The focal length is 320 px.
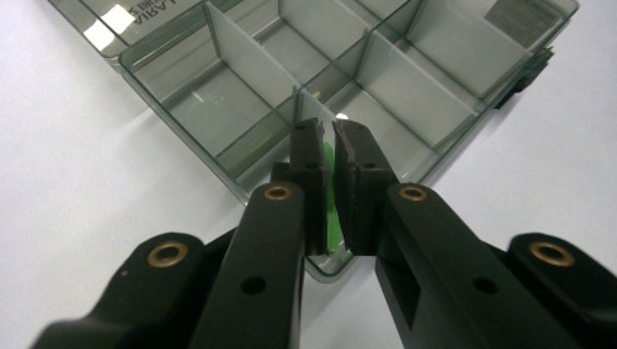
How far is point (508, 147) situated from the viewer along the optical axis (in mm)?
184

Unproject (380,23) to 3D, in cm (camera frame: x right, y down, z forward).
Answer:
(3.5, -7.4, 15.5)

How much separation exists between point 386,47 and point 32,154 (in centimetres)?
18.5

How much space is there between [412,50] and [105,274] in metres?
0.21

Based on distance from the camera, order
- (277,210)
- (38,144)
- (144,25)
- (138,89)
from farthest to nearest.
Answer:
(144,25) → (38,144) → (138,89) → (277,210)

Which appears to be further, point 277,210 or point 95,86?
point 95,86

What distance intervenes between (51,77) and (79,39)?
0.03 metres

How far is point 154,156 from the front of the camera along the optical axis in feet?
0.54

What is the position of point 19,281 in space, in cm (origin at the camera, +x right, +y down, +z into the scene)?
(-13.0, 4.8, 14.1)

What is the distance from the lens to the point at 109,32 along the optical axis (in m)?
0.18

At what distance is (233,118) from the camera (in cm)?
17.5

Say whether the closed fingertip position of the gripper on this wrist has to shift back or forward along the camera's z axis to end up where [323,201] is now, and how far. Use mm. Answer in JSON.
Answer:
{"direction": "back", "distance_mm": 21}

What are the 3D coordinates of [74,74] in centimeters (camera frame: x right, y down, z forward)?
(-13.2, -5.6, 17.6)

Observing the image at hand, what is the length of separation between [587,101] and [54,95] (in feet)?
1.04

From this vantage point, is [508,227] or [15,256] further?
[508,227]

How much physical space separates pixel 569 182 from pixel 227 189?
7.56 inches

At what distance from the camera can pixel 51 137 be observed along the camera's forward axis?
0.16 meters

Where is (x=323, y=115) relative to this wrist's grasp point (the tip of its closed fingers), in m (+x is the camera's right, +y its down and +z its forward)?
(0.002, -0.021, 0.029)

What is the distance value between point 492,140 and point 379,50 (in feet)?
0.29

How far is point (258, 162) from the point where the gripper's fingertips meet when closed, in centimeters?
6.7

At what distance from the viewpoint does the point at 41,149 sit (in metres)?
0.16

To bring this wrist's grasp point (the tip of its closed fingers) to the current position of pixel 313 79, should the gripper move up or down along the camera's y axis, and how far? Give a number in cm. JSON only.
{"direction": "up", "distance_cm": 3.8}

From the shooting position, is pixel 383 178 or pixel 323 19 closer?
pixel 383 178

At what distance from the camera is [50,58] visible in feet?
0.58

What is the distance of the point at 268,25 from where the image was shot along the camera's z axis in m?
0.20

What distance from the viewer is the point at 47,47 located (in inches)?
7.10

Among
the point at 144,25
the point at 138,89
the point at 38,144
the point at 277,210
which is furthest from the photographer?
the point at 144,25
